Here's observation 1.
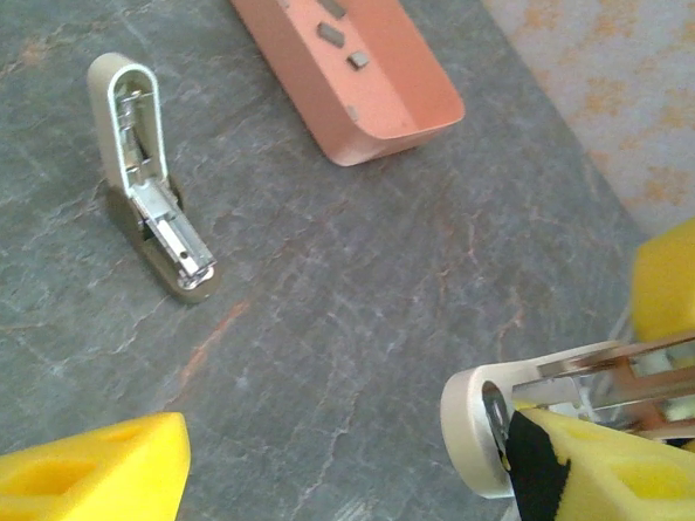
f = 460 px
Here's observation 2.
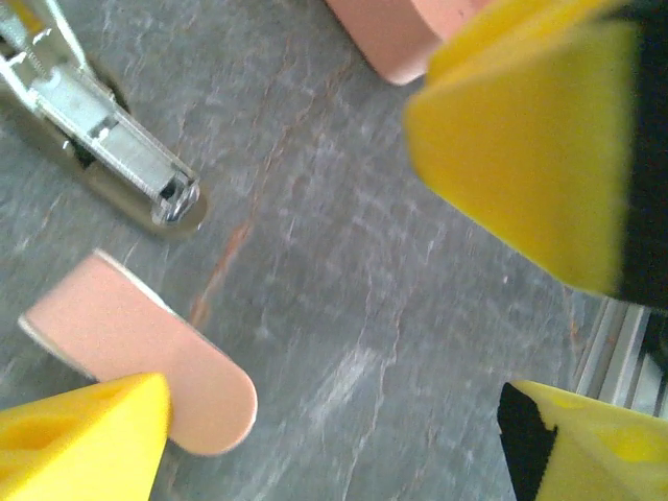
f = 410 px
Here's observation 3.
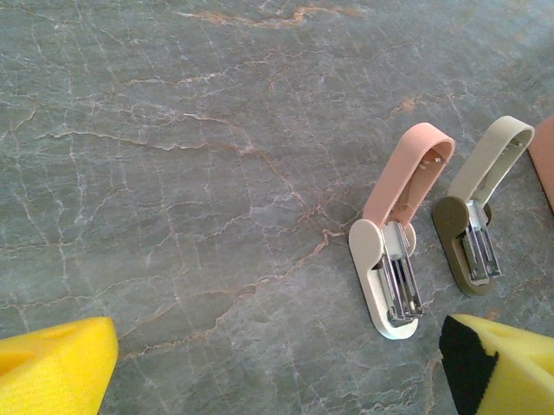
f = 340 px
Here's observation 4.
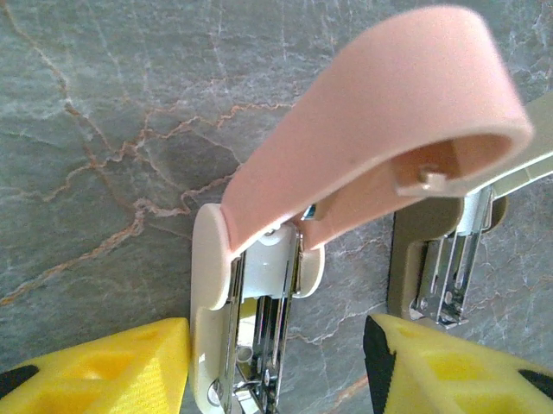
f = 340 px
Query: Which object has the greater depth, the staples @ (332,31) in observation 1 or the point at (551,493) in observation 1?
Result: staples @ (332,31) in observation 1
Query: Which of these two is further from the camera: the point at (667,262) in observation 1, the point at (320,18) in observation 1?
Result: point at (320,18) in observation 1
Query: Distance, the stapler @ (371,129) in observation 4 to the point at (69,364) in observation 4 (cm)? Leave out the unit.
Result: 7.2
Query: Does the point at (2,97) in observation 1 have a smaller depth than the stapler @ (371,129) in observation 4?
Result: No.
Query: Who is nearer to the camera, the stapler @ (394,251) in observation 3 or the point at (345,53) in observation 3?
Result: stapler @ (394,251) in observation 3
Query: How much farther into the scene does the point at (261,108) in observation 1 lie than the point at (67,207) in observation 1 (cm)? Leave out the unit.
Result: 9.5
